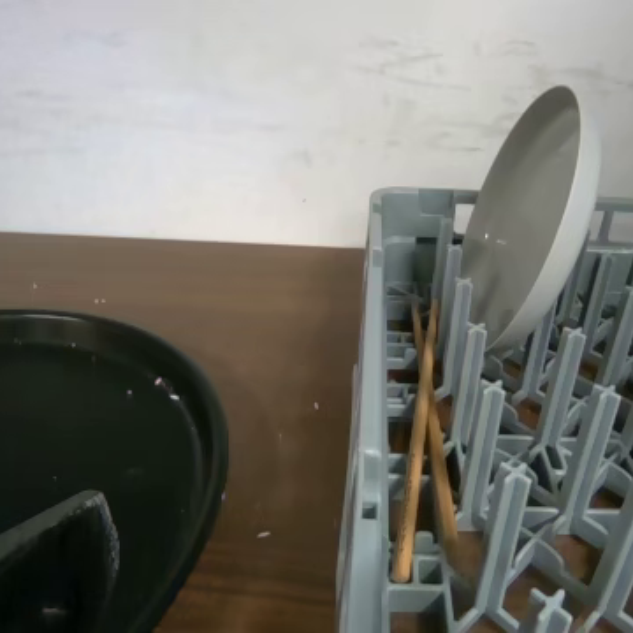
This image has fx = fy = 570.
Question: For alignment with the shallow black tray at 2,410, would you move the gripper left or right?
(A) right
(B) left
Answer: (B) left

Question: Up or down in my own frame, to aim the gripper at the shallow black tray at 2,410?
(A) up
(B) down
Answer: (B) down

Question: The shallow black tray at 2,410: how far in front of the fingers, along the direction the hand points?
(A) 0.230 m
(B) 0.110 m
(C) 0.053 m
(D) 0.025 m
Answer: (A) 0.230 m

